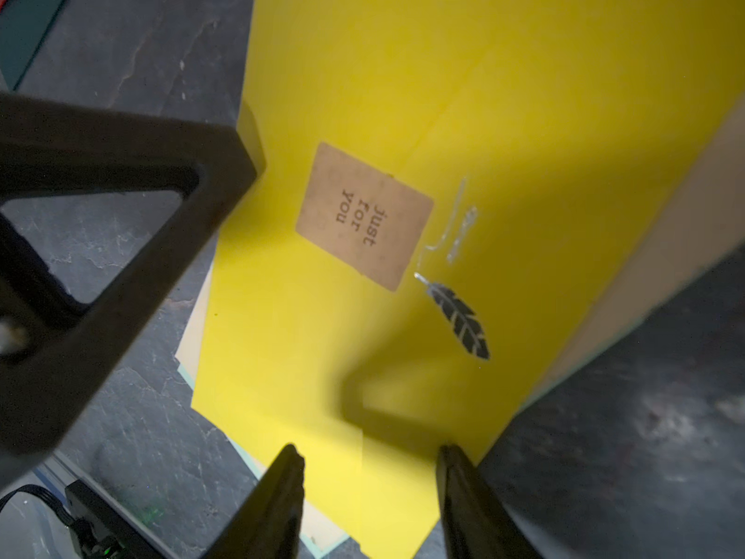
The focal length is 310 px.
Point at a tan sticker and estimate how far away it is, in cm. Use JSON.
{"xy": [364, 214], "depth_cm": 8.7}
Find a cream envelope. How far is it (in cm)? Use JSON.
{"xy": [729, 183], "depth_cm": 5.7}
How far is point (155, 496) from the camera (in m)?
0.211
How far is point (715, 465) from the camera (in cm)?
6.6
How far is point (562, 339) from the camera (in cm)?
7.4
